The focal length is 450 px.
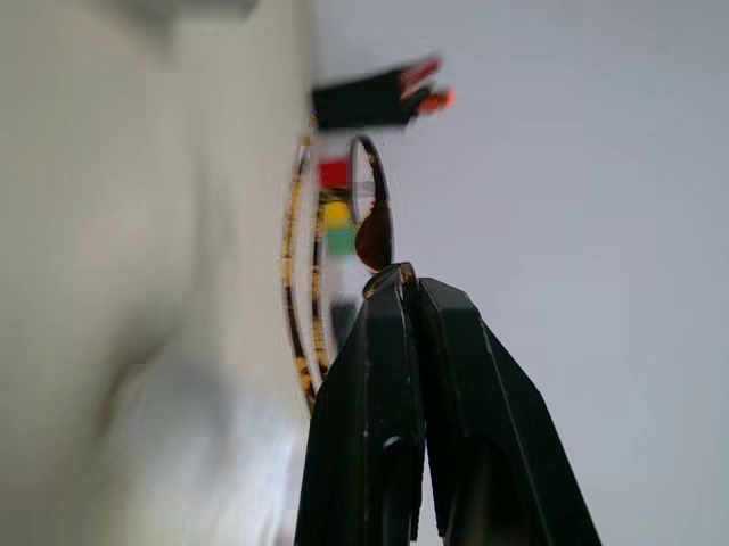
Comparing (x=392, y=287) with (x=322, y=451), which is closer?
(x=322, y=451)

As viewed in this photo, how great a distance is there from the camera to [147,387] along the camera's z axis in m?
0.12

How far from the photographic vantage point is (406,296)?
9.3 centimetres

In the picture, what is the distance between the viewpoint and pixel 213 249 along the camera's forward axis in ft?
0.63

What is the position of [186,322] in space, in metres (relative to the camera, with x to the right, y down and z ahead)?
(-0.059, 0.017, 0.150)

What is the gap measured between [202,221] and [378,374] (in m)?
0.14

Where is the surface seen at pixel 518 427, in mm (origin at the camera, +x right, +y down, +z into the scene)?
(22, 21, 61)

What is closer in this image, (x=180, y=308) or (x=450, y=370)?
(x=450, y=370)

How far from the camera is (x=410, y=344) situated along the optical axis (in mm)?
71

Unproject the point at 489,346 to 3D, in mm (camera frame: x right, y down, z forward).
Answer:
(20, 12, 70)

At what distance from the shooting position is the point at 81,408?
101 millimetres

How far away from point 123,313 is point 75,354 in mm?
20

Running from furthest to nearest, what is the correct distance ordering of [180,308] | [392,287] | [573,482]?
[180,308] → [392,287] → [573,482]

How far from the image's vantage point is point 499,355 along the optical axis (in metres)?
0.07

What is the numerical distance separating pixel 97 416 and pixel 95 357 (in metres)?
0.01

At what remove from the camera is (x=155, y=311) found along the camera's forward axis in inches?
5.25

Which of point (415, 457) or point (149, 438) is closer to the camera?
point (415, 457)

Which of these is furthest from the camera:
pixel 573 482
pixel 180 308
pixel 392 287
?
pixel 180 308

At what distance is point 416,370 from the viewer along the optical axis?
0.07 metres

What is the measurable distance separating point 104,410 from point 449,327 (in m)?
0.09

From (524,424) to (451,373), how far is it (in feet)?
0.04

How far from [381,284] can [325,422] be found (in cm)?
3.8

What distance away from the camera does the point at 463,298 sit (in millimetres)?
81
